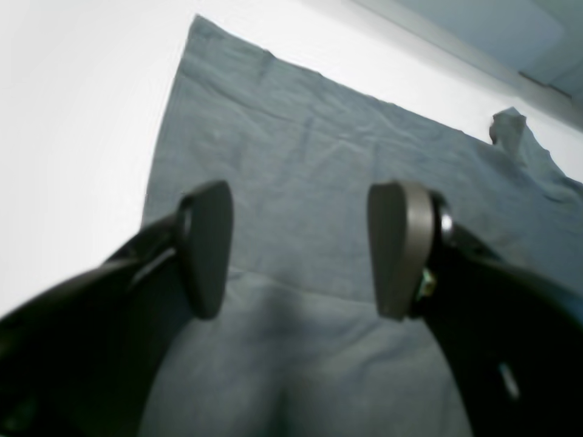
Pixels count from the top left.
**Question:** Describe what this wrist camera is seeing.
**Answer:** A piece of grey-blue cloth is spread out on a plain white surface, with a few creases and a small bunched-up part near its far right side. Two dark, blurry gripper fingers reach in from the lower left and lower right. Beyond the edge of the white surface, at the upper right, there is a grey area.

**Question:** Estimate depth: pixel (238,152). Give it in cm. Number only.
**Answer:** 25.3

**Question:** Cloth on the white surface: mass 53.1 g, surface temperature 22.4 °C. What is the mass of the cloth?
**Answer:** The cloth has a mass of 53.1 g.

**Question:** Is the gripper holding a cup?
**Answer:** No, there is no cup between the gripper fingers.

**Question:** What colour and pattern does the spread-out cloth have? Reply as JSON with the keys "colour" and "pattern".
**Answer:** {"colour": "grey-blue", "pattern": "plain"}

